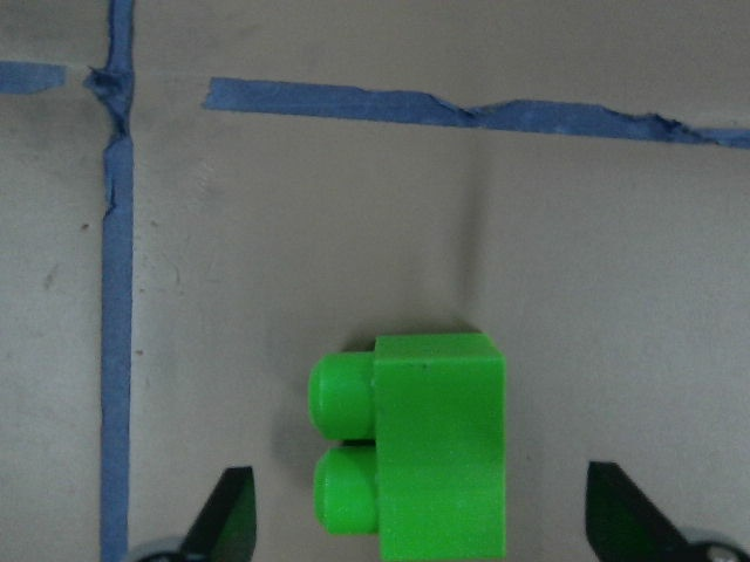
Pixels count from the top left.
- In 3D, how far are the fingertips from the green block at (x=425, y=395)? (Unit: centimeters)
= 2.5
